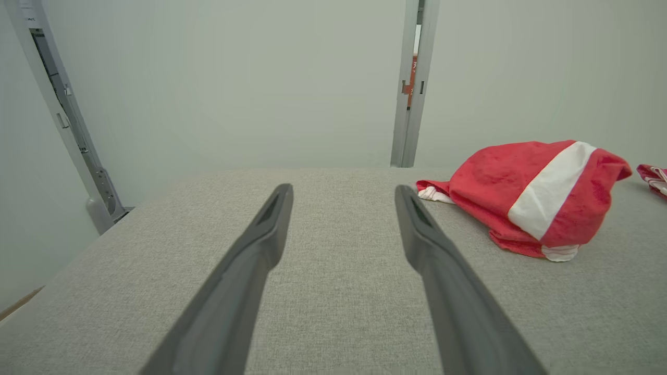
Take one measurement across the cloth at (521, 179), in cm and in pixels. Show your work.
Actual size: about 16.6 cm
Opposite edges: (476, 152), (600, 226)
Apparent size = sqrt((600 - 476)^2 + (226 - 152)^2) = 144 px
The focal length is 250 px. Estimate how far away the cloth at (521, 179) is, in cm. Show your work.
Depth = focal length * actual size / apparent size = 250 * 16.6 / 144 = 28.8 cm
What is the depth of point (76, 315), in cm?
22.7
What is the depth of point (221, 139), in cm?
79.3
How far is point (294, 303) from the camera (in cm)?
23.6
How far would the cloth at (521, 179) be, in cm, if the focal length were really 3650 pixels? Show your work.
Depth = focal length * actual size / apparent size = 3650 * 16.6 / 144 = 420.8 cm
